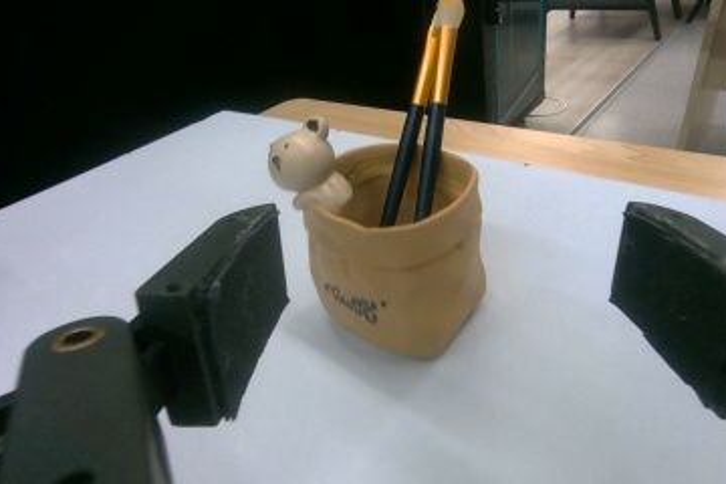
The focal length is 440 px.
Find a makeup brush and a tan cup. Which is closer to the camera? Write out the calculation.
Makeup brush: at (406, 150), depth ≈ 20.0 cm
Tan cup: at (396, 275), depth ≈ 17.0 cm
Compare the depths: 17.0 < 20.0
Closer: tan cup
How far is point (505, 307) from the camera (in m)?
0.224
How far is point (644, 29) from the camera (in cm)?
292.5
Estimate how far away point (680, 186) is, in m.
0.319
